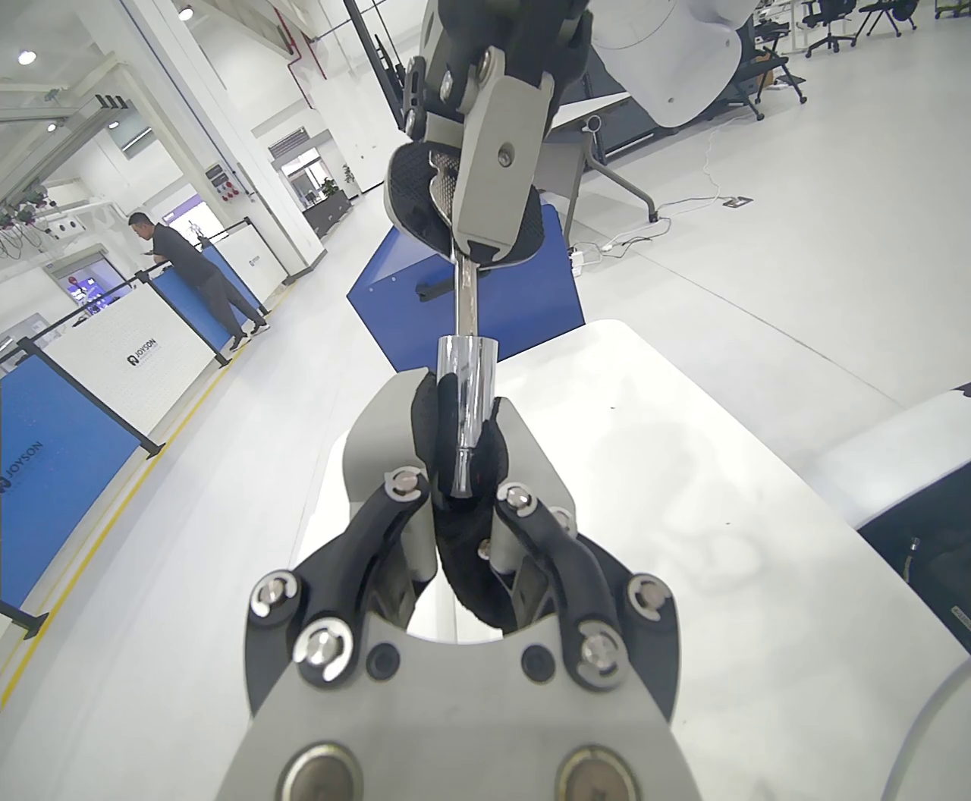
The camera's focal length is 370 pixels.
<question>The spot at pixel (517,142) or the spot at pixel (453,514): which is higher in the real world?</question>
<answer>The spot at pixel (517,142).</answer>
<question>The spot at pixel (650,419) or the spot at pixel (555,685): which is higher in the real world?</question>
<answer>The spot at pixel (555,685).</answer>
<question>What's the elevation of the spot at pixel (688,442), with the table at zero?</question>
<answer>0.000 m.</answer>
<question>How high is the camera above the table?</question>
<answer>0.365 m.</answer>
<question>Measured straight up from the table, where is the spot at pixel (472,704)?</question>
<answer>0.300 m.</answer>
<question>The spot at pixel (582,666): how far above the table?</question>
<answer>0.295 m.</answer>
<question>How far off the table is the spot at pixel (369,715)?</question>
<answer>0.306 m.</answer>
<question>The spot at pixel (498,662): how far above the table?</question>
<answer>0.298 m.</answer>
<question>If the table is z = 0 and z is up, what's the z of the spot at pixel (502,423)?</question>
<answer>0.294 m.</answer>
